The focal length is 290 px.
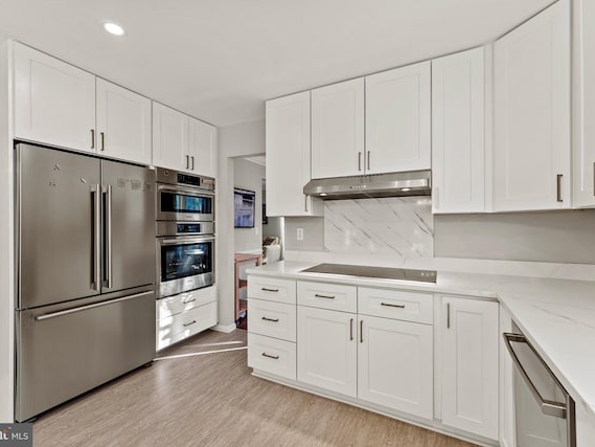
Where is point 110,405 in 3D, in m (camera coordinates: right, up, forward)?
(-1.37, -1.33, 2.13)

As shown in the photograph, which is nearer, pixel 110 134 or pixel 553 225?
pixel 553 225

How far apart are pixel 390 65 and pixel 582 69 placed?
3.71 feet

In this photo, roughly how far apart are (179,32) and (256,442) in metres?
2.56

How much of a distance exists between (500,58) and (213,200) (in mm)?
2887

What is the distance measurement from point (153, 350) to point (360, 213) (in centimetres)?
230

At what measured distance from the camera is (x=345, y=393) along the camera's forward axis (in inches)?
83.0

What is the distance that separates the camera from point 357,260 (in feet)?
8.77

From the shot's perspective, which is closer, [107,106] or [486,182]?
[486,182]

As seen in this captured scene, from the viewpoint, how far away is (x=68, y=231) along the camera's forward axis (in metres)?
2.08

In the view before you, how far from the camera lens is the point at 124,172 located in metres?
2.48

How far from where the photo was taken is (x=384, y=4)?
1.60 meters

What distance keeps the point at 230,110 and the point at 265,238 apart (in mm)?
3415

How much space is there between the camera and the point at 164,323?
2873 millimetres

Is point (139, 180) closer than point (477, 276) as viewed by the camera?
No

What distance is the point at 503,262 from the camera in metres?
2.14

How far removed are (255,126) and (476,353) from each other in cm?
292

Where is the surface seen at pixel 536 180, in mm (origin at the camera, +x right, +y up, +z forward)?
(1382, 248, 1708)

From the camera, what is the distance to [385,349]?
1.97 metres

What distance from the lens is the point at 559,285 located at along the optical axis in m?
1.79

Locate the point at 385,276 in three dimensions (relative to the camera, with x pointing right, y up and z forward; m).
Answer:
(0.63, -0.39, 2.13)
